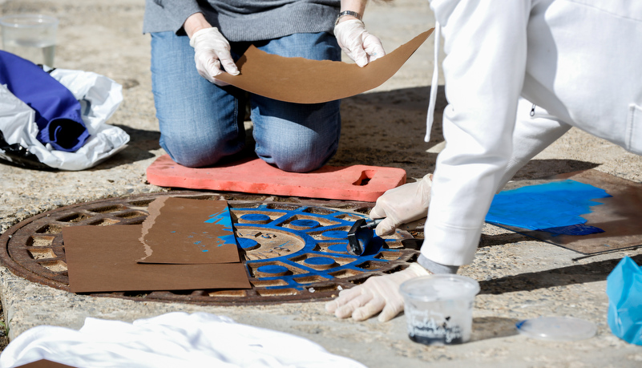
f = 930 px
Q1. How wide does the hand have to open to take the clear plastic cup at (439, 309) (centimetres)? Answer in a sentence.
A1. Edge to edge, the clear plastic cup at (439, 309) spans 11cm.

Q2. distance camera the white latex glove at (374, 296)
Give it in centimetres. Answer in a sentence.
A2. The scene depth at the white latex glove at (374, 296) is 142cm.

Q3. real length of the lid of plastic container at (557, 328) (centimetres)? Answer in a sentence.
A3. The longest visible dimension of the lid of plastic container at (557, 328) is 12cm.

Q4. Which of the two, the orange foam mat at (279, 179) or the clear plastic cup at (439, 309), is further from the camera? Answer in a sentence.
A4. When the orange foam mat at (279, 179) and the clear plastic cup at (439, 309) are compared by camera distance, the farther is the orange foam mat.

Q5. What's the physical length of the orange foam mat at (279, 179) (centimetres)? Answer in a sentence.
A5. Measured along its longest side, the orange foam mat at (279, 179) is about 54cm.

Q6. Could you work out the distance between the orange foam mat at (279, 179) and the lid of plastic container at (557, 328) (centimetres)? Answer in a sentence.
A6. The orange foam mat at (279, 179) and the lid of plastic container at (557, 328) sit about 78cm from each other.

